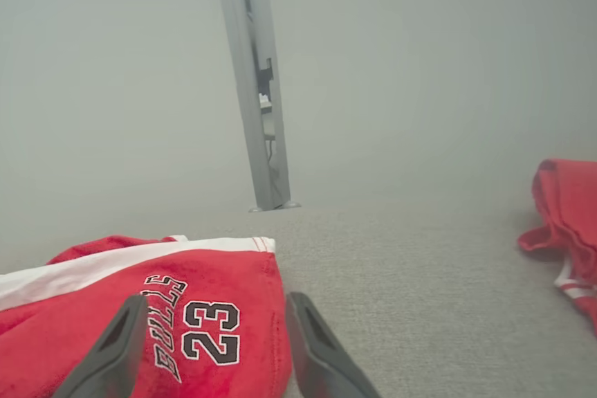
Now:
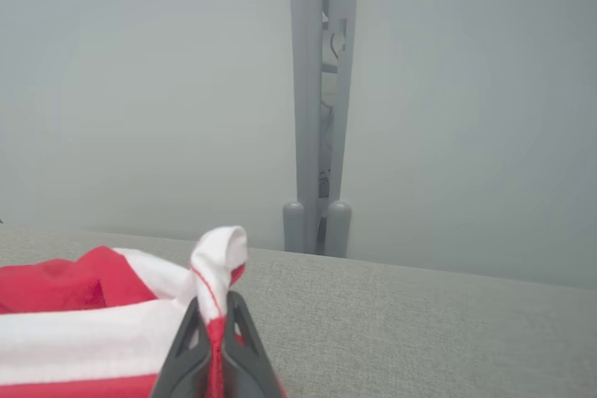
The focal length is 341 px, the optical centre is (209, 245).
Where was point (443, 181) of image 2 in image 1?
[366, 164]
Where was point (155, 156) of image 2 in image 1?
[131, 187]
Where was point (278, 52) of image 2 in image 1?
[224, 85]
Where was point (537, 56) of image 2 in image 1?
[402, 58]
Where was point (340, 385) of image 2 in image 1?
[315, 251]
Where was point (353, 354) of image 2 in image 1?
[320, 237]
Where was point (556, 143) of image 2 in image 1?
[435, 117]
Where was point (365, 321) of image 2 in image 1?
[325, 223]
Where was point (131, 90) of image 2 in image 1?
[108, 132]
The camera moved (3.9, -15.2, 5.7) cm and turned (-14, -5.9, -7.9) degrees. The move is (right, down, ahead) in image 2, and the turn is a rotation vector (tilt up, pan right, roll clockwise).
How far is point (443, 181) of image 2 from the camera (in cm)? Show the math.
In image 1: (366, 164)
Lens distortion: small
Corrected for the turn = (366, 164) rotated by (14, 5.9, 7.9) degrees = (445, 90)
Parallax in y = 90 - 181 = -91 px
Pixels from centre = 90 - 245 = -155 px
Depth = (focal length * move down - pixels from centre * move ahead) / parallax = (341 * (-15.2) - (-155) * 5.7) / (-91) = (-5183.2 - (-883.5)) / (-91) = -4299.7 / (-91) = 47.2 cm
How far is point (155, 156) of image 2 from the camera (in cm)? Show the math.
In image 1: (131, 187)
Lens distortion: small
Corrected for the turn = (131, 187) rotated by (14, 5.9, 7.9) degrees = (178, 89)
Parallax in y = 89 - 156 = -67 px
Pixels from centre = 89 - 245 = -156 px
Depth = (focal length * move down - pixels from centre * move ahead) / parallax = (341 * (-15.2) - (-156) * 5.7) / (-67) = (-5183.2 - (-889.2)) / (-67) = -4294 / (-67) = 64.1 cm
